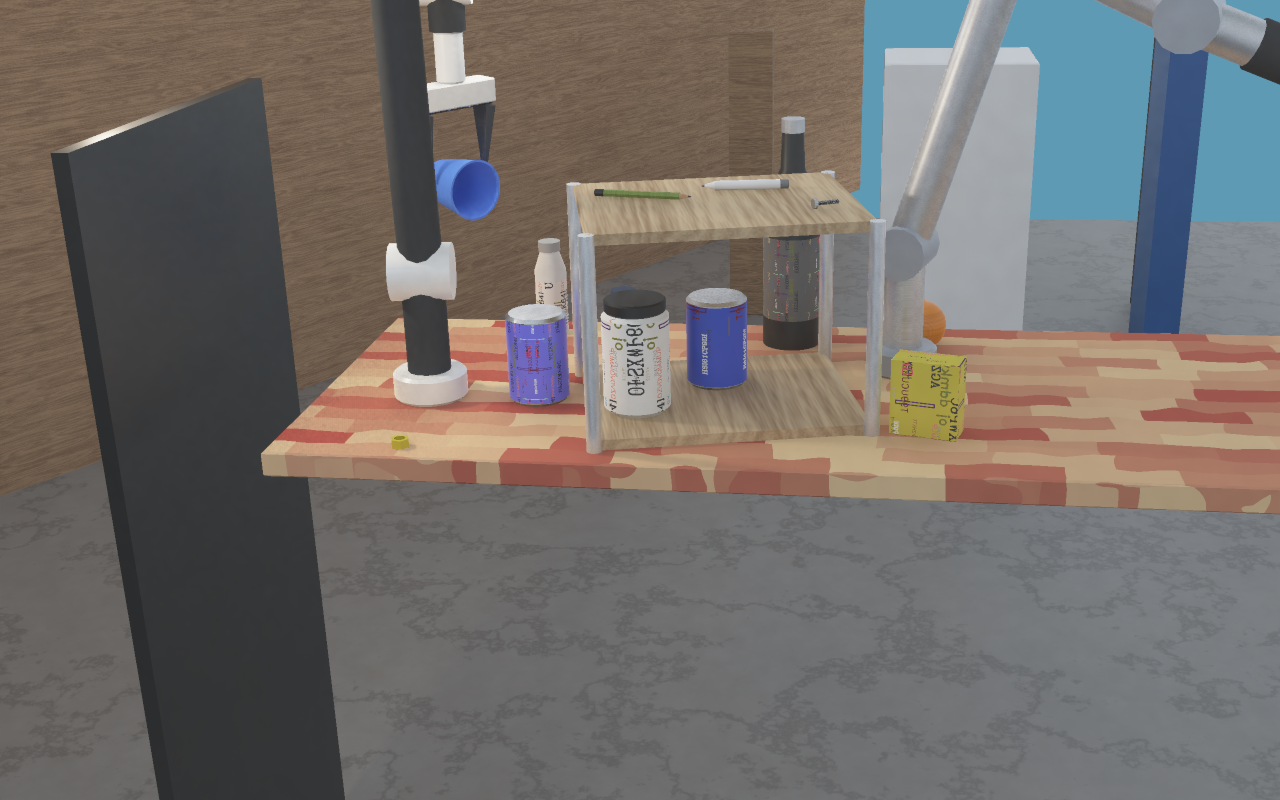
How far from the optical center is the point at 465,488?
3.757 metres

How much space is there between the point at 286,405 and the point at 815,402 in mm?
854

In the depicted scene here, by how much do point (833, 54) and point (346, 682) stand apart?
4312 millimetres

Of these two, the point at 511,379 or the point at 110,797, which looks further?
the point at 110,797

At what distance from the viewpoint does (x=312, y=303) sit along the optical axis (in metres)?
4.454

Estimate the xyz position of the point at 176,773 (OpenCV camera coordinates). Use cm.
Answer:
(-58.6, 47.2, 187.3)

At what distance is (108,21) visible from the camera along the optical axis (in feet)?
12.324

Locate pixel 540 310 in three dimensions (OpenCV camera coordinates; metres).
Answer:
(-0.120, -0.108, 1.794)

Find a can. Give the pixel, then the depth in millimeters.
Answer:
[716,338], 1770 millimeters

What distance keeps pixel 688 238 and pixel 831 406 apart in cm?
29.2

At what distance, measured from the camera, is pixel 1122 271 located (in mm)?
5438

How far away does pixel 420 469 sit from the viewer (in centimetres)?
166.0

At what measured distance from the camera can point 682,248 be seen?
19.188 feet

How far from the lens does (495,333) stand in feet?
6.799

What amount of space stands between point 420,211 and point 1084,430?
80.3 cm

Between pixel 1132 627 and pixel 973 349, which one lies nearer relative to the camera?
pixel 973 349

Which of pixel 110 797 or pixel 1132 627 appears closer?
pixel 110 797

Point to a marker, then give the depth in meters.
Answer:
(748, 184), 1.751 meters

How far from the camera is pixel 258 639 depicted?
2115 millimetres
